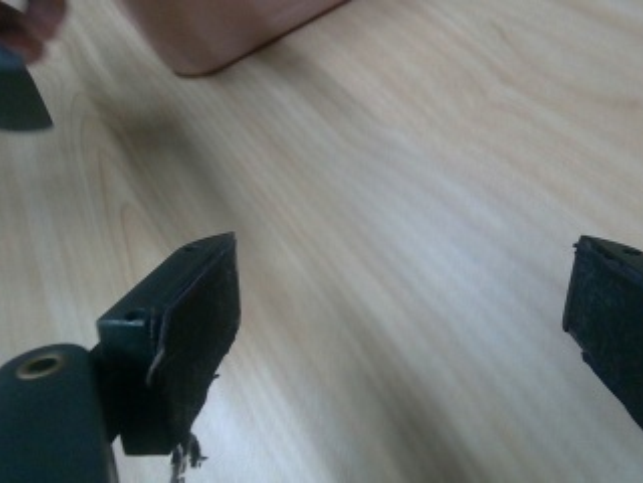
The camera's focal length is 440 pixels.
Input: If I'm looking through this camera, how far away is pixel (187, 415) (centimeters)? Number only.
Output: 7.5
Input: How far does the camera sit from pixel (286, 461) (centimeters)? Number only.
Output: 14.5
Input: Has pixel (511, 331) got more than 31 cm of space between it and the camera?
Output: Nope
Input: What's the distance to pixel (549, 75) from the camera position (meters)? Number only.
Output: 0.214
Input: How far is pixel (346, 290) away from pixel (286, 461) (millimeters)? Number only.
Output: 64
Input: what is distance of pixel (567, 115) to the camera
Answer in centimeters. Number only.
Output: 19.7
